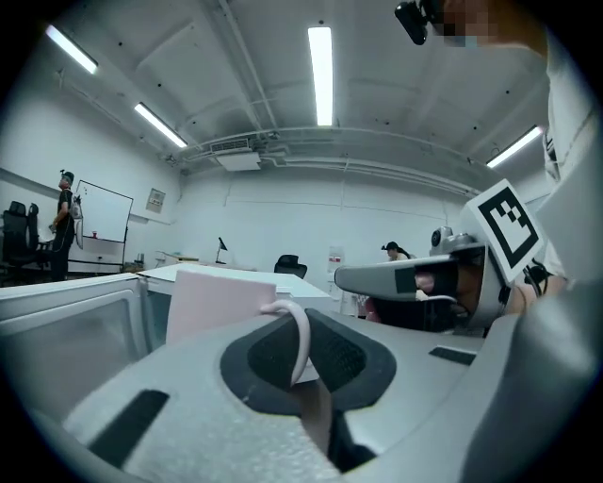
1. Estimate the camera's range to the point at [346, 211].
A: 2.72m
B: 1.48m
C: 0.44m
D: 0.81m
A
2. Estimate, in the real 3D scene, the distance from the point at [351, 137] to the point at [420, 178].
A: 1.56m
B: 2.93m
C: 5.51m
A
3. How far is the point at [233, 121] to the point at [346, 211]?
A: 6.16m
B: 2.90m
B
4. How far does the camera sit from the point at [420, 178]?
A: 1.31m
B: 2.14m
B
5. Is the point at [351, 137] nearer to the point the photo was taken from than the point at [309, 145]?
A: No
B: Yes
B
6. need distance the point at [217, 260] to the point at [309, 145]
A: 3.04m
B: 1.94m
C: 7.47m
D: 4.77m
A
